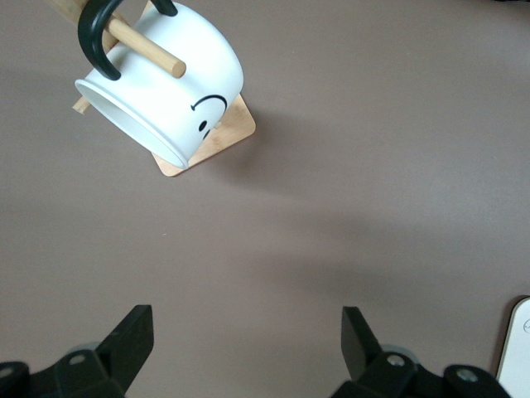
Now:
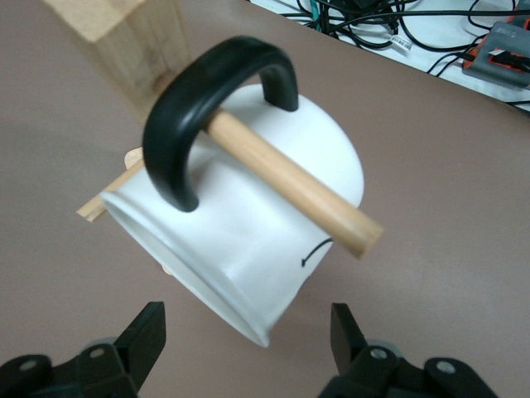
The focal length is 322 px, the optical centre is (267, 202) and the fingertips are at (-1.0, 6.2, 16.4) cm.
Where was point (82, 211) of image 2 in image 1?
[75, 106]
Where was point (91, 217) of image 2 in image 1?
[81, 110]
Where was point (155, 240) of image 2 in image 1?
[109, 107]
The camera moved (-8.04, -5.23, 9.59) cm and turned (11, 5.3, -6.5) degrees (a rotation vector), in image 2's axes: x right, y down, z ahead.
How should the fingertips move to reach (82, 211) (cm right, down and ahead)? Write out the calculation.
Match in image 1: (75, 106)
Lens distortion: small
With the camera's turn undone = (75, 106) rotated by (-11, -5.3, 6.5) degrees = (51, 144)
Shift in y = 144 - 211 = -67 px
Pixels from centre = 144 - 202 = -58 px
Depth = (focal length * move down - pixels from centre * move ahead) / shift = (322 * (-5.23) - (-58) * 9.59) / (-67) = (-1684.06 - (-556.22)) / (-67) = -1127.84 / (-67) = 16.8 cm
Right of the camera = (x - centre x) * depth / focal length = (82 - 267) * 16.8 / 322 = -9.7 cm
Down from the camera = (y - centre y) * depth / focal length = (211 - 202) * 16.8 / 322 = 0.5 cm
From the fingertips = (right, down, depth) - fingertips = (-9.7, 0.5, 16.8) - (-1.0, 6.2, 16.4) = (-8.7, -5.7, 0.4) cm
If I closed now, would that point be between the fingertips? no
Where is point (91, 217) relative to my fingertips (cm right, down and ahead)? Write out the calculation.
Match in image 1: (81, 110)
Lens distortion: small
With the camera's turn undone = (81, 110) rotated by (-11, -5.3, 6.5) degrees = (57, 149)
Shift in y = 149 - 217 = -68 px
Pixels from centre = 149 - 202 = -53 px
Depth = (focal length * move down - pixels from centre * move ahead) / shift = (322 * (-5.23) - (-53) * 9.59) / (-68) = (-1684.06 - (-508.27)) / (-68) = -1175.79 / (-68) = 17.3 cm
Right of the camera = (x - centre x) * depth / focal length = (91 - 267) * 17.3 / 322 = -9.5 cm
Down from the camera = (y - centre y) * depth / focal length = (217 - 202) * 17.3 / 322 = 0.8 cm
From the fingertips = (right, down, depth) - fingertips = (-9.5, 0.8, 17.3) - (-1.0, 6.2, 16.4) = (-8.5, -5.4, 0.9) cm
If I closed now, would that point be between the fingertips? no
